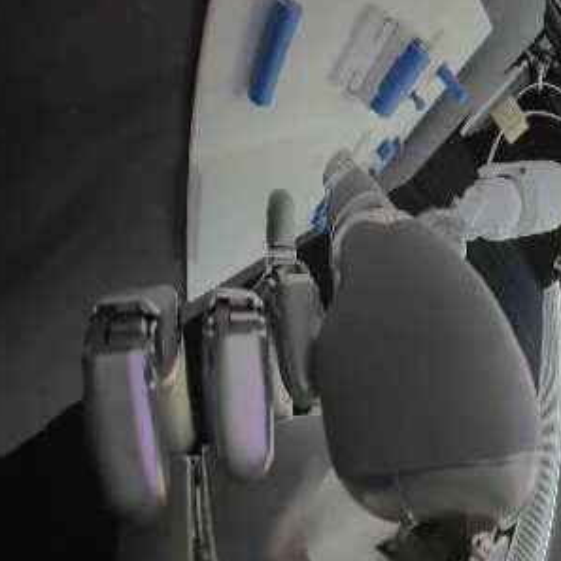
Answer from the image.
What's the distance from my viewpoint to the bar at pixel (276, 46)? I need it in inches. roughly 4.2 inches
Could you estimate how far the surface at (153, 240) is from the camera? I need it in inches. roughly 8.0 inches
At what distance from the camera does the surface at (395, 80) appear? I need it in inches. roughly 6.6 inches
